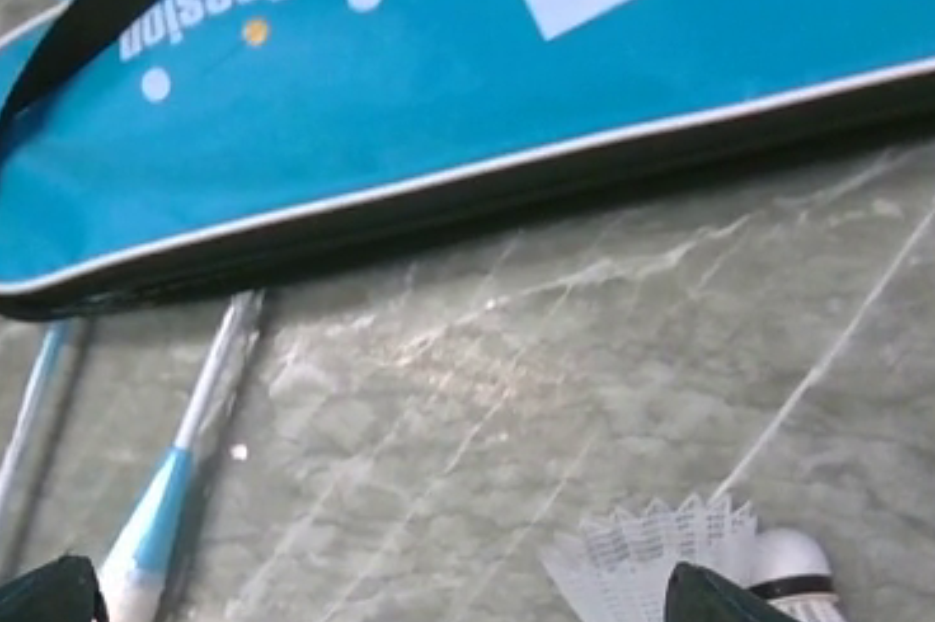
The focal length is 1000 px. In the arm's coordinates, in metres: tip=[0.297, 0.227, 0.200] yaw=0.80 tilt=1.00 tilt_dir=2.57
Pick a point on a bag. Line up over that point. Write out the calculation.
Bag: at (379, 54)
Where the gripper would land: (561, 568)
Gap right in the image: about -0.052 m
Gap up in the image: about 0.163 m
Image right, in the arm's axes = (cos(yaw), sin(yaw)) = (cos(0.80), sin(0.80)) = (0.697, 0.717)
Image up, in the arm's axes = (-sin(yaw), cos(yaw)) = (-0.717, 0.697)
Move = gap right * image right + gap up * image up = -0.052 * (0.697, 0.717) + 0.163 * (-0.717, 0.697) = (-0.153, 0.076) m
New position = tip + move = (0.297, 0.227) + (-0.153, 0.076) = (0.144, 0.303) m
Distance to move = sqrt((-0.153)^2 + 0.076^2) = 0.171 m
Lined up already (within 0.02 m)? 0.171 >= 0.02, so no
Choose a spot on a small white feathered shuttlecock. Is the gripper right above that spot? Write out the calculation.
Small white feathered shuttlecock: at (791, 575)
Where the gripper would land: (561, 568)
Gap right in the image: about 0.066 m
Gap up in the image: about -0.002 m
Image right, in the arm's axes = (cos(yaw), sin(yaw)) = (cos(0.80), sin(0.80)) = (0.697, 0.717)
Image up, in the arm's axes = (-sin(yaw), cos(yaw)) = (-0.717, 0.697)
Move = gap right * image right + gap up * image up = 0.066 * (0.697, 0.717) + (-0.002) * (-0.717, 0.697) = (0.047, 0.046) m
New position = tip + move = (0.297, 0.227) + (0.047, 0.046) = (0.344, 0.273) m
Distance to move = sqrt(0.047^2 + 0.046^2) = 0.066 m
Lined up (within 0.02 m)? 0.066 >= 0.02, so no
